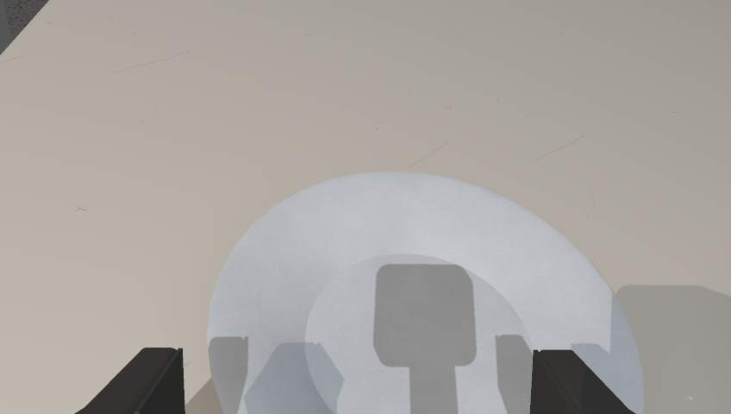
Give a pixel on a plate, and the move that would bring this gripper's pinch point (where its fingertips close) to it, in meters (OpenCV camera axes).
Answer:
[407,304], offset (0.018, -0.005, 0.098)

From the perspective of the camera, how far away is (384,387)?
23.6 centimetres

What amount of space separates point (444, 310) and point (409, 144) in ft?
0.319

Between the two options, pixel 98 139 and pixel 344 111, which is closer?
pixel 98 139

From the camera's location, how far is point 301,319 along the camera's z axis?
0.815 ft

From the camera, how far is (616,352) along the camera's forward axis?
0.246m

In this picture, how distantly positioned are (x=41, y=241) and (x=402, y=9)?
24.5 centimetres

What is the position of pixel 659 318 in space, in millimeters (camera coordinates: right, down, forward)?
(120, 45, 280)

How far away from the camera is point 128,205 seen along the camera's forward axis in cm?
27.8

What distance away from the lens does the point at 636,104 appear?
1.248 ft

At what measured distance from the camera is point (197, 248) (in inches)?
10.60

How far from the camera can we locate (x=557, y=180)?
1.076 ft

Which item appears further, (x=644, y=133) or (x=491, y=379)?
(x=644, y=133)

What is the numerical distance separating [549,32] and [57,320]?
12.49 inches

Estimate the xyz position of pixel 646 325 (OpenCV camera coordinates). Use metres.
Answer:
(0.113, 0.048, 0.277)

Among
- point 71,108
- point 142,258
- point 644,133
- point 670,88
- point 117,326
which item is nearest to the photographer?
point 117,326

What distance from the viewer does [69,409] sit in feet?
0.719

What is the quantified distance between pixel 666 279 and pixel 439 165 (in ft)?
0.363
